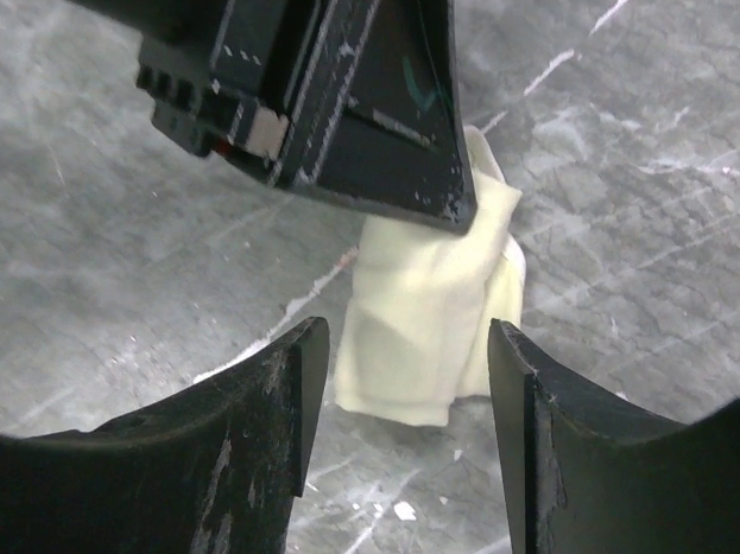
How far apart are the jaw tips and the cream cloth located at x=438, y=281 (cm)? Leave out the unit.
3.6

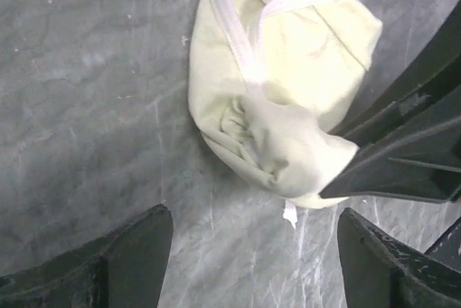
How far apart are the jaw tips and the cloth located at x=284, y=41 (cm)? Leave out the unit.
7.8

